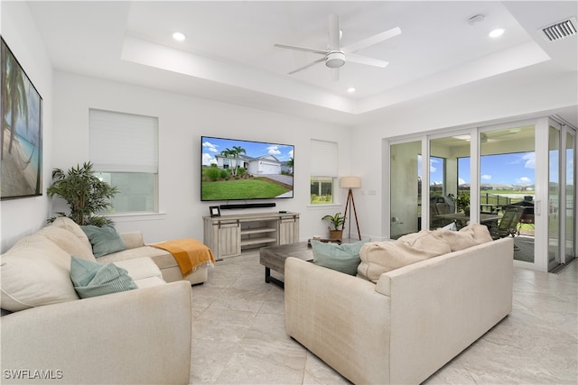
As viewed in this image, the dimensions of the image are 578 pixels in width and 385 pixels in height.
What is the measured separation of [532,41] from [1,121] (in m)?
5.21

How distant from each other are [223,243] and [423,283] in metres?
3.45

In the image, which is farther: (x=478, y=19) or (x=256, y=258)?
(x=256, y=258)

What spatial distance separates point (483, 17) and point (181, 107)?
413cm

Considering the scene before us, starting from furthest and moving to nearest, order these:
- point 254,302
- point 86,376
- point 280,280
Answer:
point 280,280
point 254,302
point 86,376

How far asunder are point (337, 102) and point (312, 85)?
687 millimetres

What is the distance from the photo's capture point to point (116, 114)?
4.09 metres

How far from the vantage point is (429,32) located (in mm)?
3332

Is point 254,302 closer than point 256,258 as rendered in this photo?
Yes

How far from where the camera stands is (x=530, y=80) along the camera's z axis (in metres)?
3.93

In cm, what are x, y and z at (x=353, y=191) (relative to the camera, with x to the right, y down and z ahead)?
(154, -2, 675)

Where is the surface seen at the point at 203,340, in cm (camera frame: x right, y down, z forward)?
(-68, 117, 224)

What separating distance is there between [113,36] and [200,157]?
2076 millimetres

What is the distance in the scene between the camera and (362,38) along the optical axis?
3.51 metres

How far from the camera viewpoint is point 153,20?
310 centimetres

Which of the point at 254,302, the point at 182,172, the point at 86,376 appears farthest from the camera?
the point at 182,172

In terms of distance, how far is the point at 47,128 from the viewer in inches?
128

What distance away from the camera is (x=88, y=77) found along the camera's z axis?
383 cm

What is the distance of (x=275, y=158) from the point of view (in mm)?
5477

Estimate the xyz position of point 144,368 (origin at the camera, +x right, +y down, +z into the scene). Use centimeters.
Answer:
(-75, 92, 147)

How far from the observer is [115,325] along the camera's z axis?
54.9 inches

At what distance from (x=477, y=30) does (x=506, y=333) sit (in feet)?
10.5

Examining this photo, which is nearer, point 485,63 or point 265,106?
point 485,63
